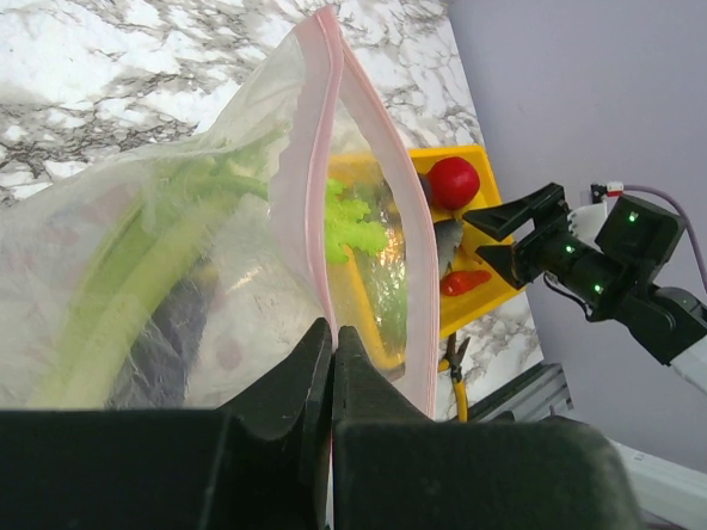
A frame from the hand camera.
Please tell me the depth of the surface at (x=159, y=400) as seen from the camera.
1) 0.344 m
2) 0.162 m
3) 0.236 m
3
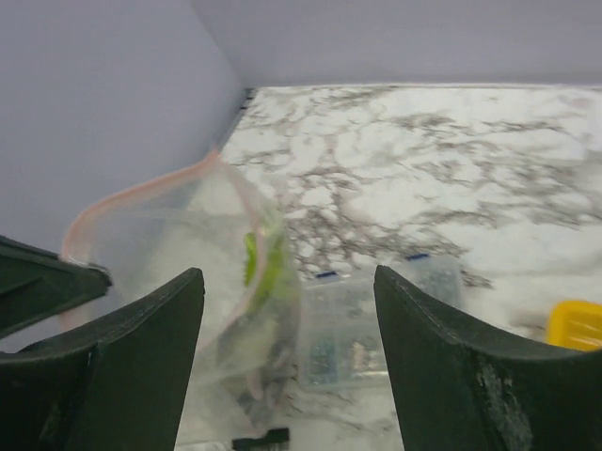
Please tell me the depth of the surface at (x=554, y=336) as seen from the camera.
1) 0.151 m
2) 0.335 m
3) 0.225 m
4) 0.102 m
2
